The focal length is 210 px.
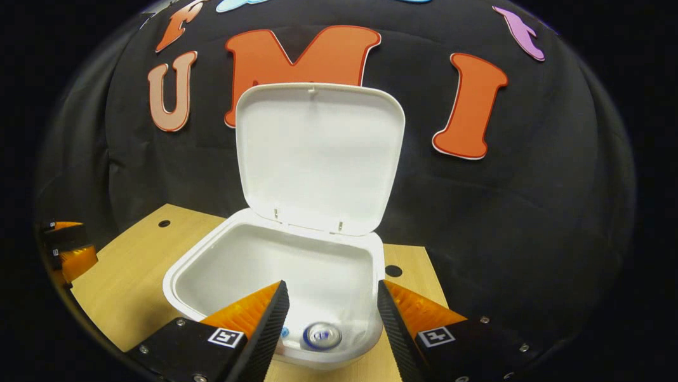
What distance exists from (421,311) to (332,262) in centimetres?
20.7

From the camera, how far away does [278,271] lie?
1.050 feet

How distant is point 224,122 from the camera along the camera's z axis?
46.6 centimetres

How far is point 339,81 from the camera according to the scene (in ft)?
1.238

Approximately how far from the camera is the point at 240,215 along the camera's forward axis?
0.890ft

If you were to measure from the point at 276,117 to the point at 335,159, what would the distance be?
3.48 inches

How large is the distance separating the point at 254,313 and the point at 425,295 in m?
0.534

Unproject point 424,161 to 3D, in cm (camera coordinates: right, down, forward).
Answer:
(20.9, -8.4, 46.5)

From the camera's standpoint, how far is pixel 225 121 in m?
0.464

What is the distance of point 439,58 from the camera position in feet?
1.025

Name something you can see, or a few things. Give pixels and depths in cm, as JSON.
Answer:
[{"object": "bin", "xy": [311, 279], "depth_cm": 31.2}]

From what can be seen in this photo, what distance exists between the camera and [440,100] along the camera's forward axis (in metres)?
0.372

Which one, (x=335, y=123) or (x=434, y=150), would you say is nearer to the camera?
(x=335, y=123)

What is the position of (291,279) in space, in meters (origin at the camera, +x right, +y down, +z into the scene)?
(-0.084, 0.177, 0.323)

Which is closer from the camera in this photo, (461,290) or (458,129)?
(458,129)

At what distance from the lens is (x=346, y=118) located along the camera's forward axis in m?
0.202

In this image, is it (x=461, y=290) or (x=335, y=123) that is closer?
(x=335, y=123)

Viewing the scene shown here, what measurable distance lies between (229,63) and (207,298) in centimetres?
56.6
